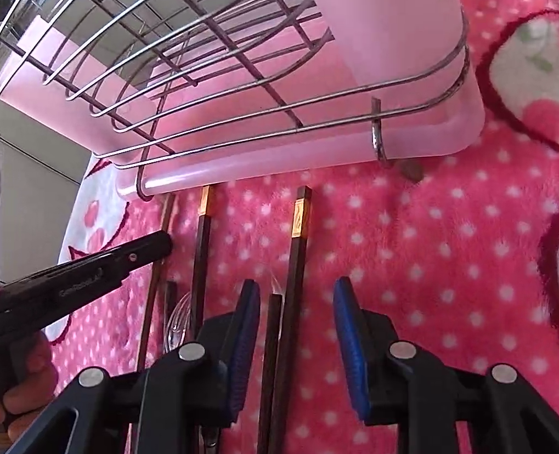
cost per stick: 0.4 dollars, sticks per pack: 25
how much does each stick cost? 0.4 dollars
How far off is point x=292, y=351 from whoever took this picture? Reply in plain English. That's 17 cm.
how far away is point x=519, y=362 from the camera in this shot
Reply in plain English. Around 11 cm.
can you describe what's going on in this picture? a black gripper is held over some dark, thin sticks lying on a dotted pinkish-red cloth, with a pink and metal wire rack behind them.
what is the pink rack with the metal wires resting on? it's resting on a pinkish-red cloth with pale dots.
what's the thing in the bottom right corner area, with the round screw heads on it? a black gripper jaw
